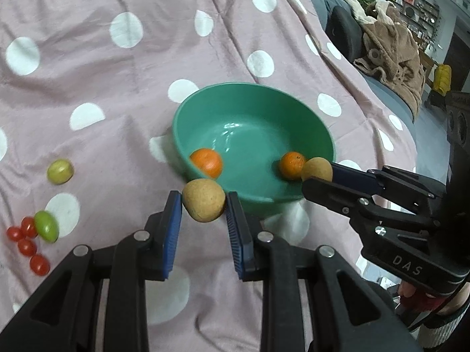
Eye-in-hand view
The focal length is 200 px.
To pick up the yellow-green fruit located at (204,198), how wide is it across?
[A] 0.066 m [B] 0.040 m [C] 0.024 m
C
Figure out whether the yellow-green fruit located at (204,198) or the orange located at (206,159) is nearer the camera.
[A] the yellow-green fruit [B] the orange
A
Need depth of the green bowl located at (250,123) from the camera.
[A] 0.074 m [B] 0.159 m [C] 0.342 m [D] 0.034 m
C
